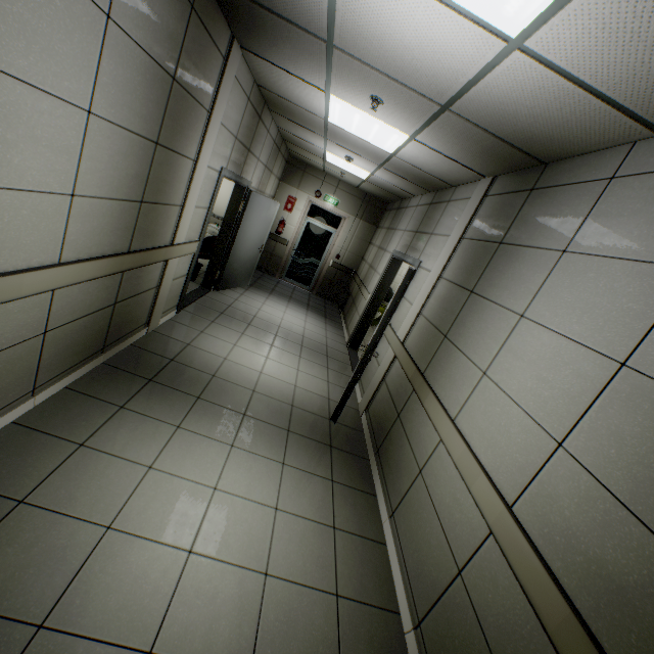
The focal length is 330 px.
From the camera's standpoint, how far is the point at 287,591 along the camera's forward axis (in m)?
2.06

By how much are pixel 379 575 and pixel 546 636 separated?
4.22 feet

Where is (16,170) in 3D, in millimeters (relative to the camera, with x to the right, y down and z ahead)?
(-1520, -769, 1603)

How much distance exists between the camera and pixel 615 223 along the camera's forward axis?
188 cm

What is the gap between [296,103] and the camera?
13.9 ft

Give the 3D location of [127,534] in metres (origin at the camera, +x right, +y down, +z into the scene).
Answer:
(-1.20, 1.25, 1.96)

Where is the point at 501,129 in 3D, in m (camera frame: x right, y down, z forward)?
(1.34, -1.52, 2.52)

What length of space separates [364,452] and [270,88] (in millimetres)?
4603

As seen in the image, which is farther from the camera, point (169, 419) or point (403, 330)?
point (403, 330)

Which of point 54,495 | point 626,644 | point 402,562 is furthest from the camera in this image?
point 402,562

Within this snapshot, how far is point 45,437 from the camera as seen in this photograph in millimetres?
2289

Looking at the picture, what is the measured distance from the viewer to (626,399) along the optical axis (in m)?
1.46

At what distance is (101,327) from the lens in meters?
2.99

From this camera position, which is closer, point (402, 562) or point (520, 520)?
point (520, 520)

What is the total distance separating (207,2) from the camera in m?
2.54

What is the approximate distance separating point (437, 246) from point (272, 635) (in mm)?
4158

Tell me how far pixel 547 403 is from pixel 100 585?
258 cm

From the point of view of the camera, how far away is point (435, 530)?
2.26 m

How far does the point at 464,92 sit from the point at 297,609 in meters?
3.57

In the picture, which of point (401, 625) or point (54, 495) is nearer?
point (54, 495)

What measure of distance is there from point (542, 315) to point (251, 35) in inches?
132

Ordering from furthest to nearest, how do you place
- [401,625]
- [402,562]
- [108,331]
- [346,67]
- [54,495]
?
[108,331] > [346,67] > [402,562] > [401,625] > [54,495]

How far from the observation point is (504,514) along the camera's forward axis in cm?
175
